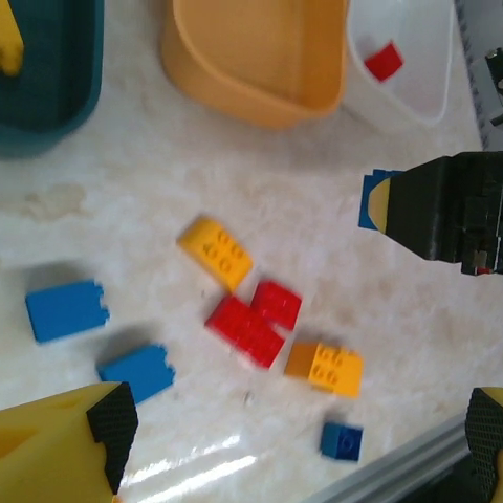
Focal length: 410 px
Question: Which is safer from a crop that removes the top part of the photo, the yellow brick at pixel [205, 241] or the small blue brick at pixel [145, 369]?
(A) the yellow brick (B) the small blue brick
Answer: B

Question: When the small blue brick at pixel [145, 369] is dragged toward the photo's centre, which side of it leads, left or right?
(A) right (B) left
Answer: A

